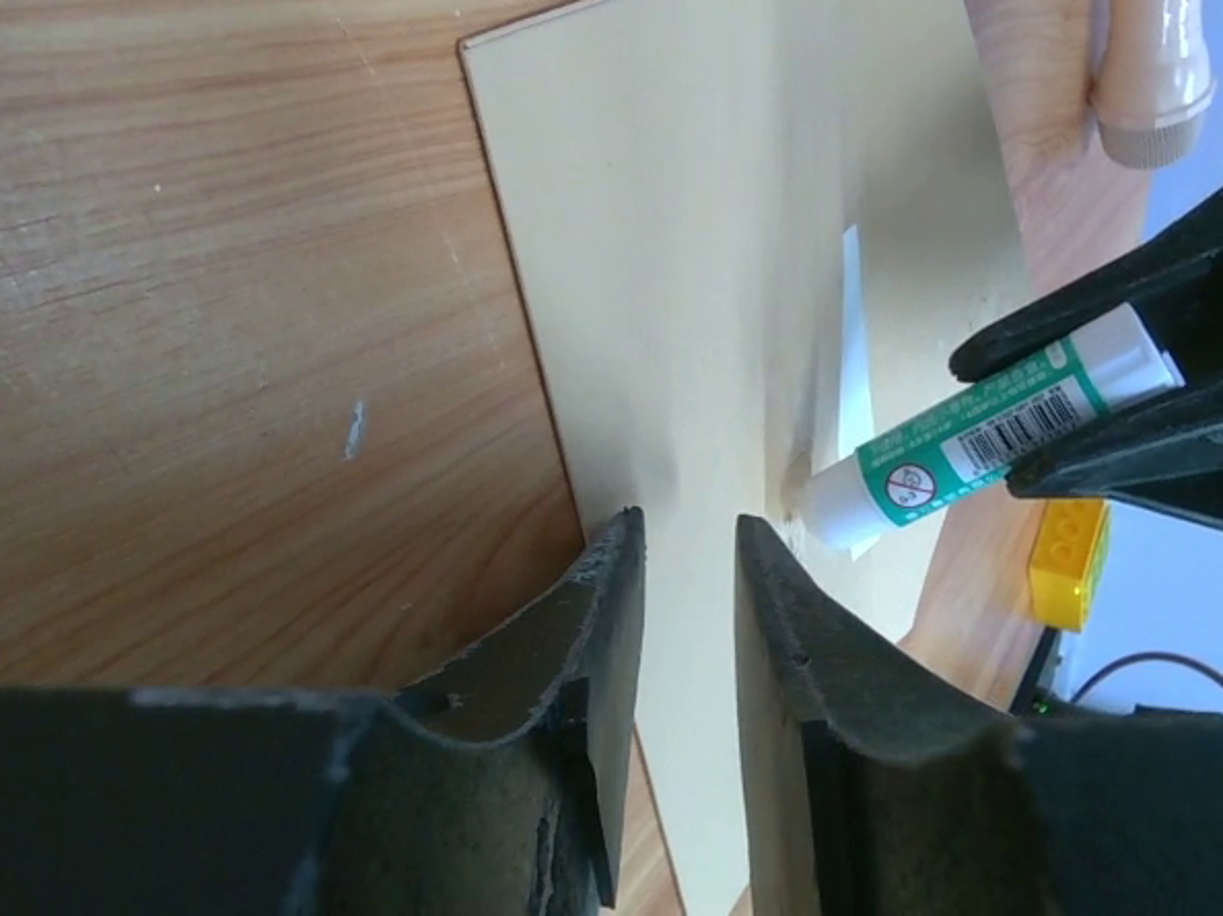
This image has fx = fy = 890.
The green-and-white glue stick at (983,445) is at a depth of 6.7 inches.
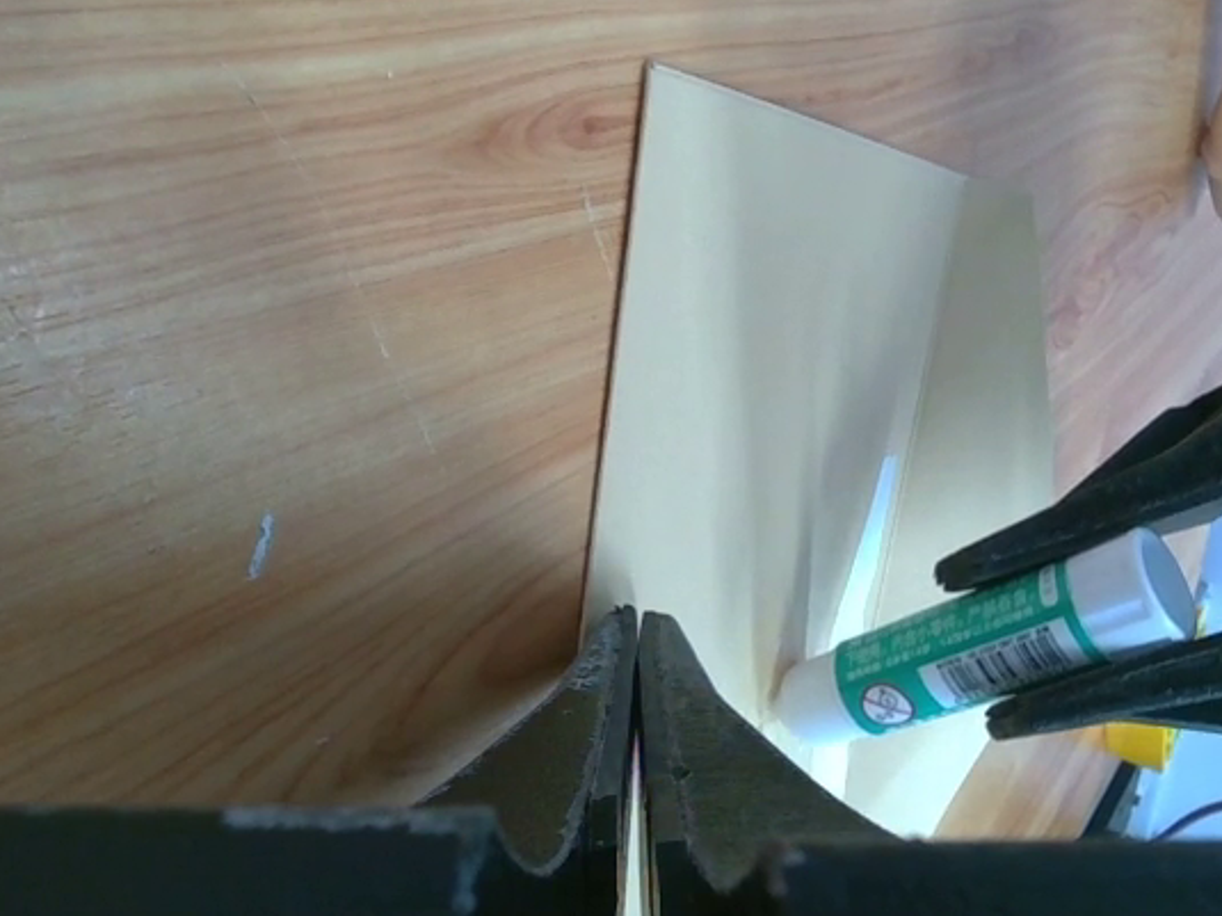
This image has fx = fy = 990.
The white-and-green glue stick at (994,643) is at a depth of 6.5 inches.
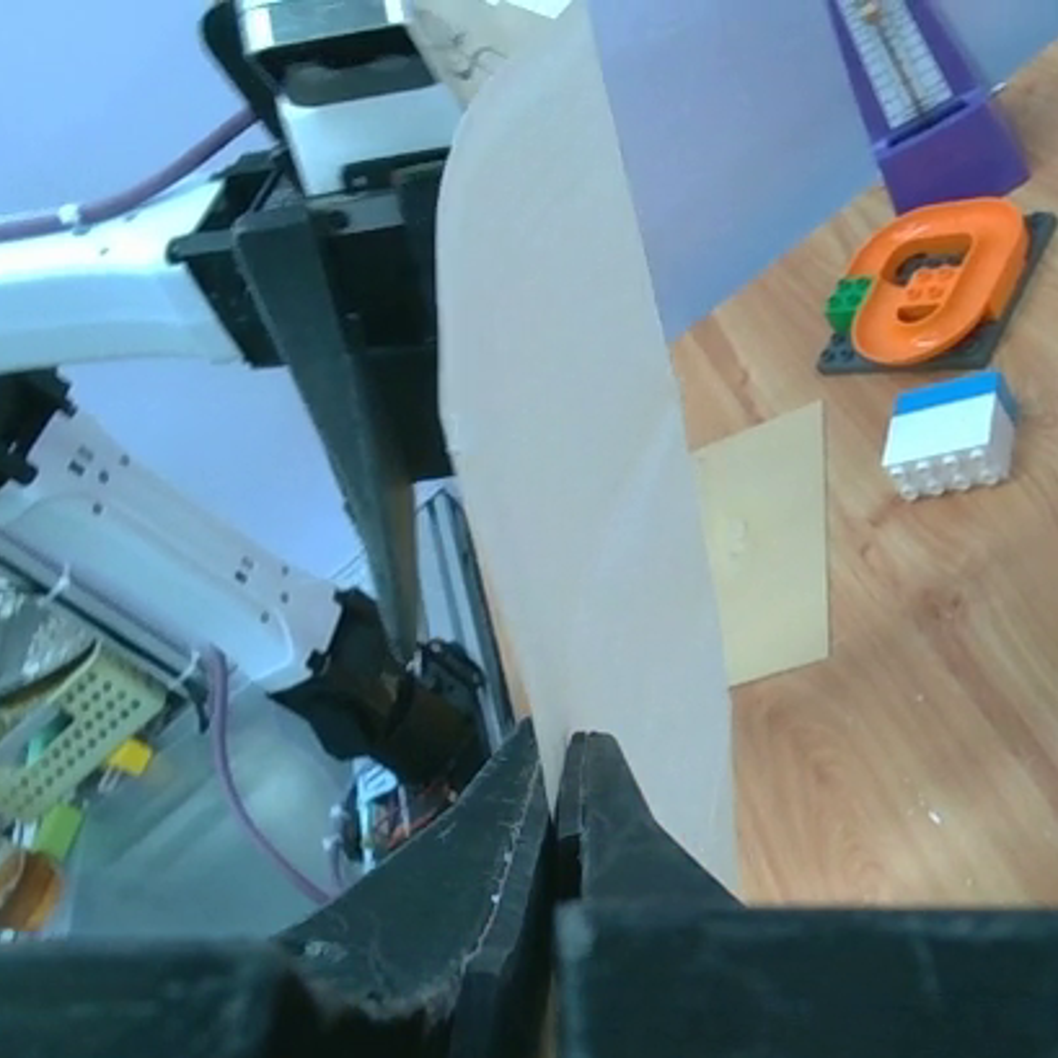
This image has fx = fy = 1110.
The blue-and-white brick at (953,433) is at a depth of 24.6 inches.
